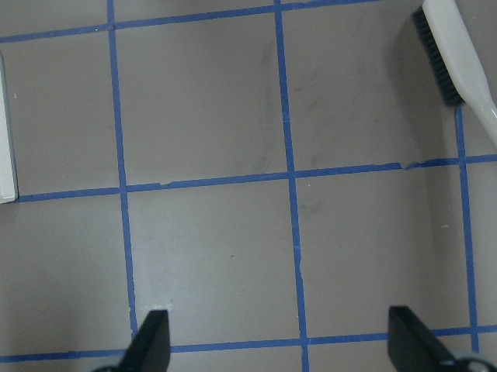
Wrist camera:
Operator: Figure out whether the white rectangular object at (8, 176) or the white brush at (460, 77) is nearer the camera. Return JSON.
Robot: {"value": "white brush"}
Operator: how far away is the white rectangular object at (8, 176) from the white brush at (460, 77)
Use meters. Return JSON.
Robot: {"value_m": 0.637}
